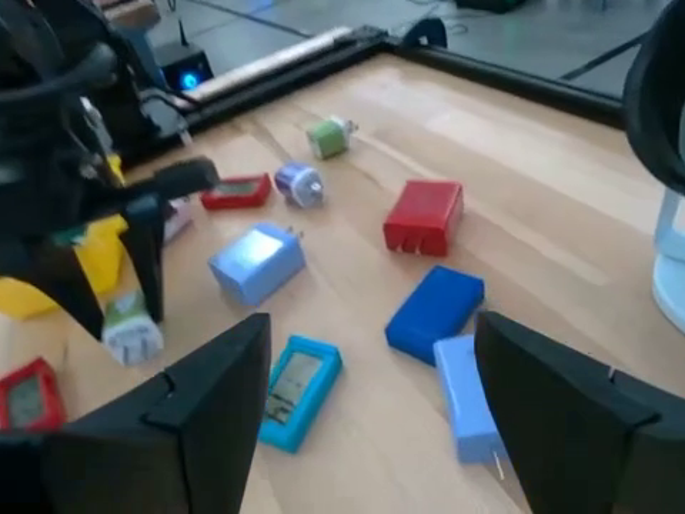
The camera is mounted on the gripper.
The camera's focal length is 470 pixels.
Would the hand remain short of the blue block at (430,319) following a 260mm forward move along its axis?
no

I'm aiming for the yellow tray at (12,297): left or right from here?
left

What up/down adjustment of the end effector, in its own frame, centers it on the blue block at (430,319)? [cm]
7.6cm down

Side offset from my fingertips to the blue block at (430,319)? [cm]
4.6cm to the right

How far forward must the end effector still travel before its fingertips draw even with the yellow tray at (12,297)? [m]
0.225m

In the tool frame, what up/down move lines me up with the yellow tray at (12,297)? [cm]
10.1cm down

